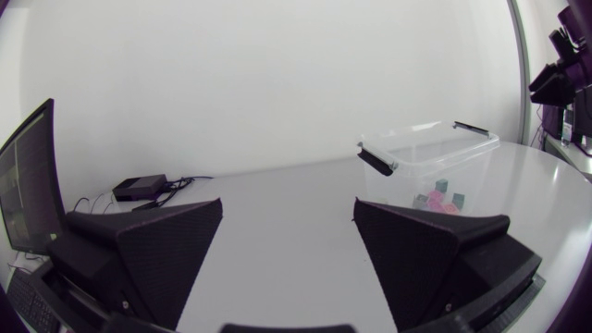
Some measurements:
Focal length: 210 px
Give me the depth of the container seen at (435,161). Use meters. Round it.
0.23 m

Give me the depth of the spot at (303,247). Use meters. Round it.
0.37 m

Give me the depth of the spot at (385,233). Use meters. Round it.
0.07 m

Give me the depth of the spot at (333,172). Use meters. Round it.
0.67 m

